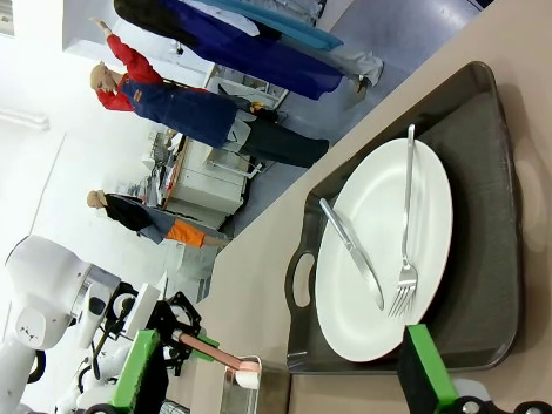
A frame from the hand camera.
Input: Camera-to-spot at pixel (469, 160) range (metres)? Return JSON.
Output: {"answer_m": 0.38}
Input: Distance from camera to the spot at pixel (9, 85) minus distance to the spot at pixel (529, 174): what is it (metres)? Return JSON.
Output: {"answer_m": 4.18}
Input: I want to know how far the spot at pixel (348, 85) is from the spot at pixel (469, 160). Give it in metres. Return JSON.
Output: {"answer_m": 2.48}
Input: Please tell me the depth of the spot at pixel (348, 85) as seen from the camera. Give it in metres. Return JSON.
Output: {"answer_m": 2.72}
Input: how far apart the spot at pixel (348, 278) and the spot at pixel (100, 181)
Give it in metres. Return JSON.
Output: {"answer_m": 5.24}
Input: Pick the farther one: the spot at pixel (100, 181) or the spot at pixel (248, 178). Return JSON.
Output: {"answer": "spot at pixel (100, 181)"}
